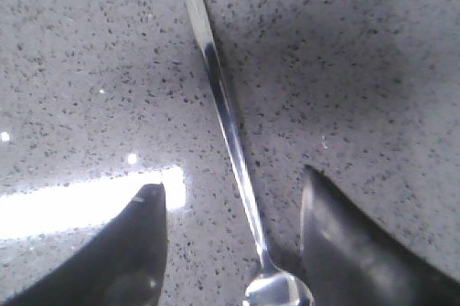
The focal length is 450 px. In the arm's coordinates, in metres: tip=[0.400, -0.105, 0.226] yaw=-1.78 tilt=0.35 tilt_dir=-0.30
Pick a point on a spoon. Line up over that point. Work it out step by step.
Spoon: at (234, 147)
Spot straight below the gripper: (229, 151)
Offset right in the image ≈ 0.003 m
Offset up in the image ≈ 0.002 m
Image right, in the arm's axes = (cos(yaw), sin(yaw)) = (cos(-1.78), sin(-1.78)) = (-0.208, -0.978)
Image up, in the arm's axes = (-sin(yaw), cos(yaw)) = (0.978, -0.208)
Move = offset right * image right + offset up * image up = 0.003 * (-0.208, -0.978) + 0.002 * (0.978, -0.208) = (0.001, -0.003) m
Goal = tip + move = (0.400, -0.105) + (0.001, -0.003) = (0.401, -0.108) m
Length of the move = sqrt(0.001^2 + (-0.003)^2) = 0.003 m
Lined up to begin with (within 0.02 m)? 0.003 < 0.02, so yes
